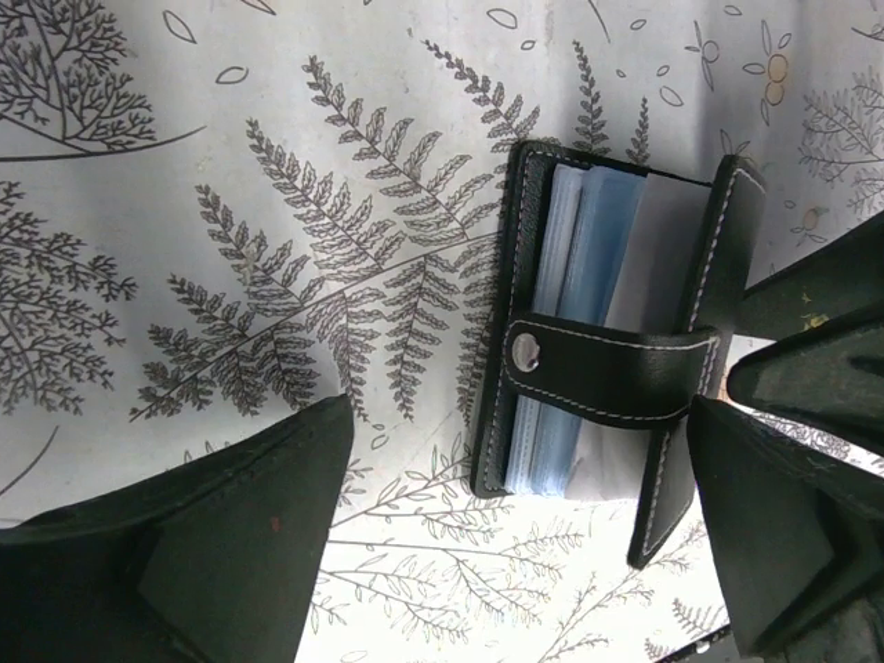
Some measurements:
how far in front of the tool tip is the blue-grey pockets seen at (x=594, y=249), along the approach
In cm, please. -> The blue-grey pockets seen at (x=594, y=249) is 4.2 cm ahead.
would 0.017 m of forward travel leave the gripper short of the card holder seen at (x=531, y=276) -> yes
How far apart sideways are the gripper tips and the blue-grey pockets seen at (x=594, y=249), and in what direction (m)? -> Estimate: 0.019 m right.
